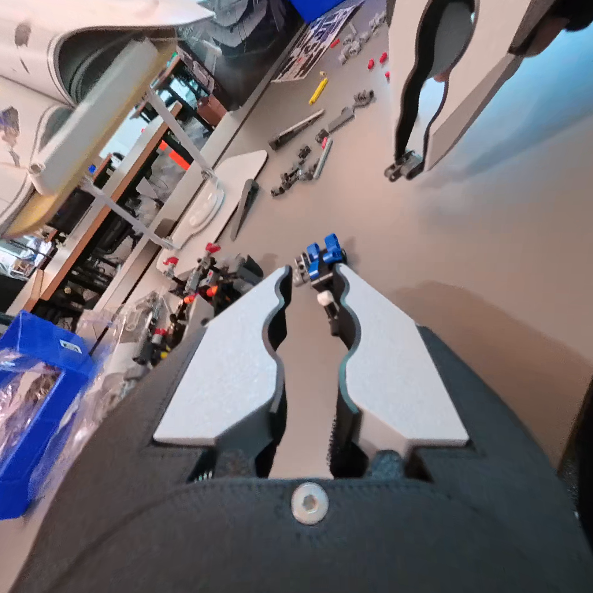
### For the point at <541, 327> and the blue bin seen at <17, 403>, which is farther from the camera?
It would be the blue bin seen at <17, 403>.

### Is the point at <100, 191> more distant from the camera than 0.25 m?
yes

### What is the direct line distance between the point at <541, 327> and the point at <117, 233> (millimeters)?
Roughly 3562 mm in a straight line.

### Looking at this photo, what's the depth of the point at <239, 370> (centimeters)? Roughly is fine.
I'd say 8 cm.

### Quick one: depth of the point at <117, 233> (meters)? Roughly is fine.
It's 3.08 m away.

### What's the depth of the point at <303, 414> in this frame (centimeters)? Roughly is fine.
It's roughly 19 cm from the lens.

